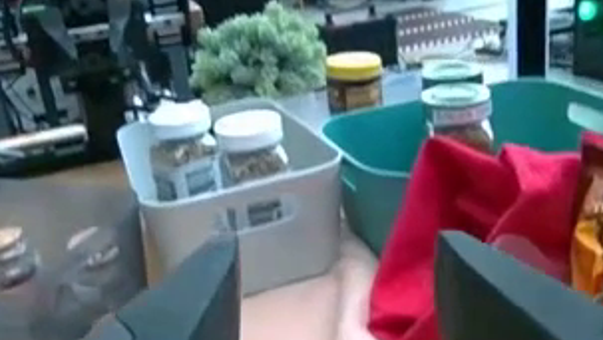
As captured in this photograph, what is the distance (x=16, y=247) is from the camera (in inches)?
16.92

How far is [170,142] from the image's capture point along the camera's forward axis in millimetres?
483

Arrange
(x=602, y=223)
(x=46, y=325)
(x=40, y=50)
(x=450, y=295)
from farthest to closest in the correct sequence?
1. (x=40, y=50)
2. (x=46, y=325)
3. (x=602, y=223)
4. (x=450, y=295)

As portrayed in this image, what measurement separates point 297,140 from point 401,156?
0.092m

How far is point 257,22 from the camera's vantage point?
701 mm

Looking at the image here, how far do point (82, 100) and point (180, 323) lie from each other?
715mm

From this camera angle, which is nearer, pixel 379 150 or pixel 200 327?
pixel 200 327

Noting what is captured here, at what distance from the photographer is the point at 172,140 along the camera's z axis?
1.583 feet

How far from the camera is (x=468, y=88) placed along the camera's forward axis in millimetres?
457

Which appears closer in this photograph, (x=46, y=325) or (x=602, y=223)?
(x=602, y=223)

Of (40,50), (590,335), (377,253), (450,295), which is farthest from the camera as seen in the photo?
(40,50)

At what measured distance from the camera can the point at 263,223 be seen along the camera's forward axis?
42.9cm

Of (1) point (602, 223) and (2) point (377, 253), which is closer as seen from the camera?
(1) point (602, 223)

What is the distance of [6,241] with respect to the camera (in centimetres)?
42.9

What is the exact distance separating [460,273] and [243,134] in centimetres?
33.9

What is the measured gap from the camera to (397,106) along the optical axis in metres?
0.542

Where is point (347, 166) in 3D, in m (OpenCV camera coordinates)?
(0.031, -0.003, 0.441)

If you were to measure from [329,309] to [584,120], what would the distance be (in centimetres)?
25.9

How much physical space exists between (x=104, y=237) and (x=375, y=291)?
0.170 m

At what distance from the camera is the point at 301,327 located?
15.94 inches

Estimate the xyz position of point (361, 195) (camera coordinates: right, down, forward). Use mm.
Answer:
(40, 17, 438)

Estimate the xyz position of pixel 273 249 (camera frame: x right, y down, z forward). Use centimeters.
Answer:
(-1.9, 5.3, 43.6)

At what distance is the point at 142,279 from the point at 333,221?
136mm
